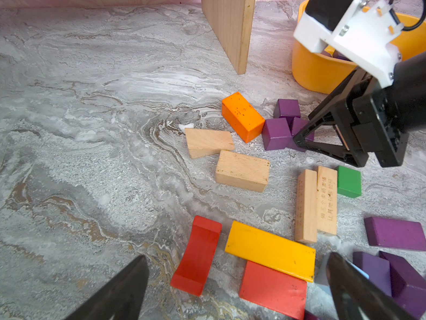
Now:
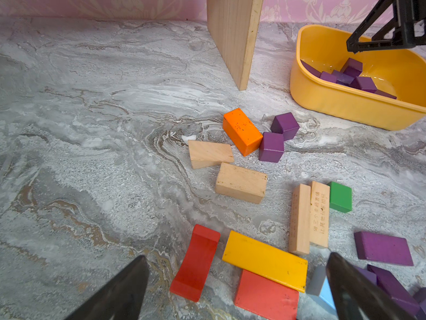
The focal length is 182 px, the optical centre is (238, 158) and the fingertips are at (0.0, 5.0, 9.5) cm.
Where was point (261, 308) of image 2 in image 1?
[267, 300]
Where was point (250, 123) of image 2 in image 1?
[250, 107]
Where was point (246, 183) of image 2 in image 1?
[247, 170]
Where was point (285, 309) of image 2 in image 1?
[292, 300]
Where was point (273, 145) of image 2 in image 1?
[276, 131]
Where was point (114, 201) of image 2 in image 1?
[110, 195]
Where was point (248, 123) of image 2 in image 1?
[248, 107]
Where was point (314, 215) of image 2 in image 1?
[321, 201]
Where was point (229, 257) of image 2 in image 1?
[232, 249]
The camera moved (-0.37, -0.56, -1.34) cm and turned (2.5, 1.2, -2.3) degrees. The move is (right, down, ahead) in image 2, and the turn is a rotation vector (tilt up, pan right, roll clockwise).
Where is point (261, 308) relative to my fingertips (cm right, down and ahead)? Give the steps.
In image 1: (267, 300)
Lens distortion: small
Corrected for the turn = (267, 300) rotated by (-2.5, -1.2, 2.3) degrees = (258, 314)
Parallax in y = 314 − 308 = 6 px, too small to triangulate
Depth by eye ≈ 17.5 cm
Right of the camera ≈ 2.2 cm
Down from the camera ≈ 13.5 cm
Offset = (right, down, depth) − fingertips = (2.2, 13.5, 17.5) − (0.0, 5.0, 9.5) = (2.2, 8.5, 8.0) cm
Between the fingers? no
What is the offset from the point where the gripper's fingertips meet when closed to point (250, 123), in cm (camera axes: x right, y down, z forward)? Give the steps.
In image 1: (250, 107)
Lens distortion: small
Corrected for the turn = (250, 107) rotated by (-2.5, -1.2, 2.3) degrees = (248, 116)
Parallax in y = 116 − 123 = -7 px, too small to triangulate
Depth by eye ≈ 26.3 cm
Right of the camera ≈ 1.7 cm
Down from the camera ≈ -4.7 cm
Offset = (right, down, depth) − fingertips = (1.7, -4.7, 26.3) − (0.0, 5.0, 9.5) = (1.7, -9.7, 16.8) cm
Between the fingers? no
